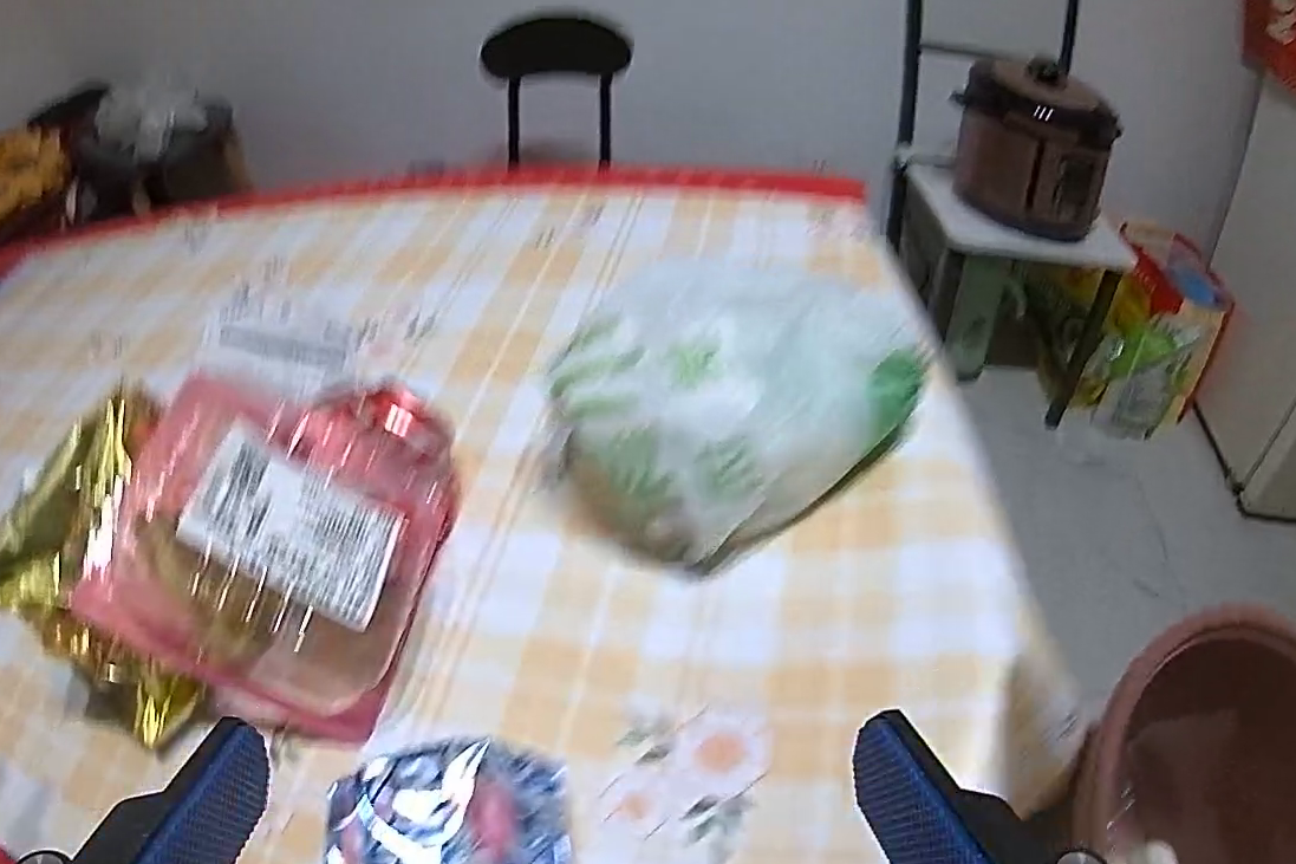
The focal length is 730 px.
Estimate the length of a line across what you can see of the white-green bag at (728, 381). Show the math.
Real size ~ 12.7 cm
Edge pixels: (642, 272), (820, 498)
Apparent size = sqrt((820 - 642)**2 + (498 - 272)**2) = 288 px
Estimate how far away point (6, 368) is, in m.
0.594
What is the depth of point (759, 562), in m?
0.312
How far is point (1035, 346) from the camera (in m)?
1.324
